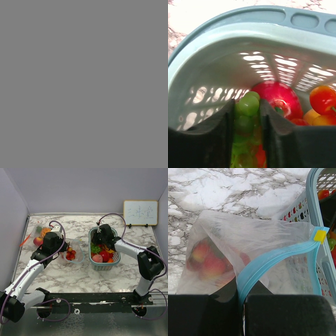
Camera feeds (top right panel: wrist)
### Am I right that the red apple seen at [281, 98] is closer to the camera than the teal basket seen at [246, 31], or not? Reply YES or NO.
NO

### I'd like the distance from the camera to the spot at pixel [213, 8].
27.1 cm

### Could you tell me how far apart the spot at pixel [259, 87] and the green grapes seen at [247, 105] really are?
5.3 cm

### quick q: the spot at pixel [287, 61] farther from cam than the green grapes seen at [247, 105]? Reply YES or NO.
NO

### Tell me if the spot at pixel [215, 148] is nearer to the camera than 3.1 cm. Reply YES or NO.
NO

